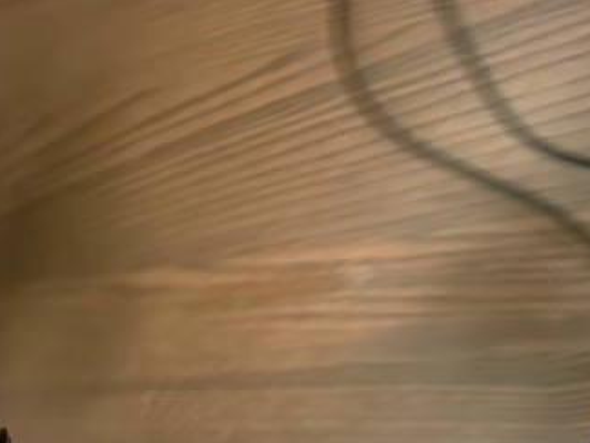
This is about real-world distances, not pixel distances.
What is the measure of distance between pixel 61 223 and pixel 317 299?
0.638ft

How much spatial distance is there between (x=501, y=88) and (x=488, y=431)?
0.19m

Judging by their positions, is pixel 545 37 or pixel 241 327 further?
pixel 241 327

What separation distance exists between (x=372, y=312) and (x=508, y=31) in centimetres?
17.5

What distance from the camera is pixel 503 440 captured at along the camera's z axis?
32.4 centimetres

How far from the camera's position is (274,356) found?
14.50 inches

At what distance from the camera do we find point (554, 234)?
1.030ft

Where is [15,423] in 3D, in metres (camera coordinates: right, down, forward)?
(-0.206, 0.150, 0.437)

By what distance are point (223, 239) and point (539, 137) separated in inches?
7.75

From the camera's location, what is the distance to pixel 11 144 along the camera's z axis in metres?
0.43

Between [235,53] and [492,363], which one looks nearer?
[492,363]

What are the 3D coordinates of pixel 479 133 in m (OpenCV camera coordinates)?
(0.103, -0.048, 0.326)

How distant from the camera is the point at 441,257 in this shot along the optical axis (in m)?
0.33

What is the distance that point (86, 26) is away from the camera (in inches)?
16.22

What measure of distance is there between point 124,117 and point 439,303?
0.24 meters

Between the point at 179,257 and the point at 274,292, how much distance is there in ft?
0.23

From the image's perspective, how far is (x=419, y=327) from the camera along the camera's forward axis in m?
0.34

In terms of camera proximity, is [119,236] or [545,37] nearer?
[545,37]

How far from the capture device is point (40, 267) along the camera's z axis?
427 mm

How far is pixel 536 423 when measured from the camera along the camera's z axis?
318 millimetres

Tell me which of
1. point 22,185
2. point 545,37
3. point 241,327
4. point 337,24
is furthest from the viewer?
point 22,185

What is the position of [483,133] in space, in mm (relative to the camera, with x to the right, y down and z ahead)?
(105, -48, 326)

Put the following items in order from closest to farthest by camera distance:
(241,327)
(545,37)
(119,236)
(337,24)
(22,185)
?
(545,37)
(337,24)
(241,327)
(119,236)
(22,185)
